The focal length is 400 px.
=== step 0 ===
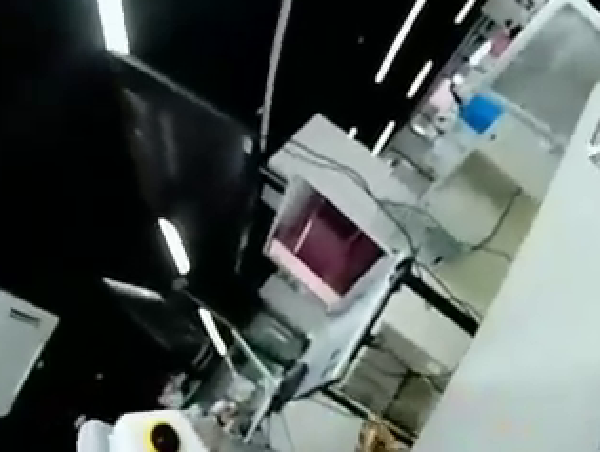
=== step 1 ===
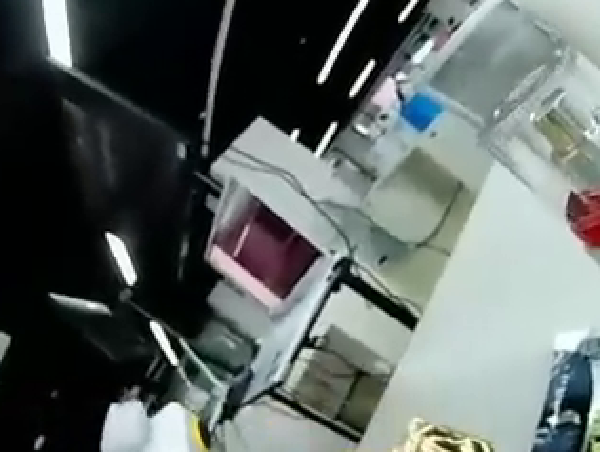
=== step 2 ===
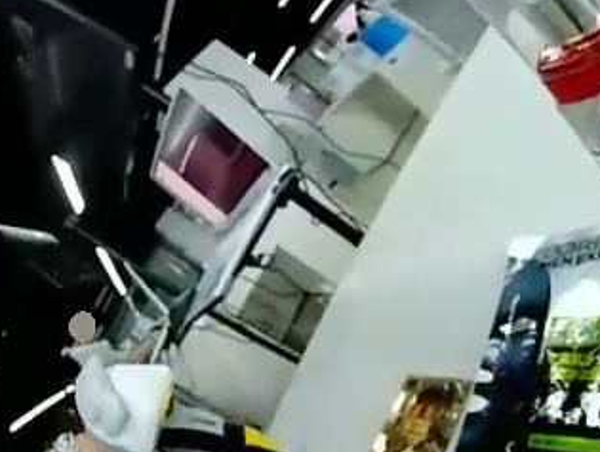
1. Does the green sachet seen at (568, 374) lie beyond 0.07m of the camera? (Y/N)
Y
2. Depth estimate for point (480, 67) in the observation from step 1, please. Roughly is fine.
About 1.0m.
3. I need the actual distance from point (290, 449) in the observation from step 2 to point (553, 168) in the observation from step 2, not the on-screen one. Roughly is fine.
~0.3m
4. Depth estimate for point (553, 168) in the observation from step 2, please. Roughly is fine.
Approximately 0.3m.
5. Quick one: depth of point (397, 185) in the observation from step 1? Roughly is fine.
Around 3.3m.
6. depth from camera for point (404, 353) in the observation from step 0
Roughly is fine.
It's about 1.9m away.
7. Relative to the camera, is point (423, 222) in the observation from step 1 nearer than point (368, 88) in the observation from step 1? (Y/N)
Y
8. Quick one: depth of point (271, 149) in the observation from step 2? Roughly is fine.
Its depth is about 0.7m.
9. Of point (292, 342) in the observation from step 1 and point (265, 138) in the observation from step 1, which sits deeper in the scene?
Point (265, 138) in the observation from step 1 is farther.
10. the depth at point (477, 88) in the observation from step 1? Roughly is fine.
Its depth is about 1.1m.
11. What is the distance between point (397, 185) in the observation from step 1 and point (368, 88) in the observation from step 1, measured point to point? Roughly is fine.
Just about 2.3m.
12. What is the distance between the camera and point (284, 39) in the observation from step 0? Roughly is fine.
3.3m, roughly.
